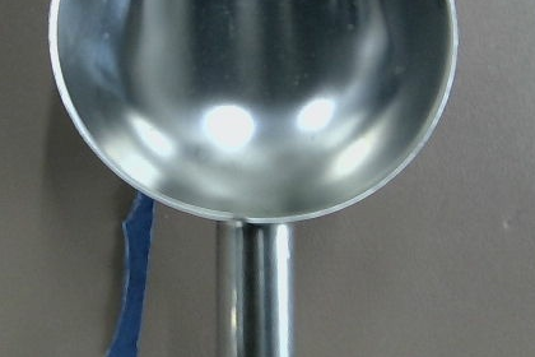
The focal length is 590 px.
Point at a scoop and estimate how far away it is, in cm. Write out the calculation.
Position in the image: (255, 28)
Opposite edges: (66, 105), (442, 105)
Span in pixels = 442 - 66 = 376 px
Physical span ≈ 9.0 cm
Depth = focal length * physical span / span in pixels = 590 * 9.0 / 376 = 14.1 cm
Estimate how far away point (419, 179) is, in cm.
19.7
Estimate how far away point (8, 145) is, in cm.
19.2
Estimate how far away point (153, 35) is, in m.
0.145
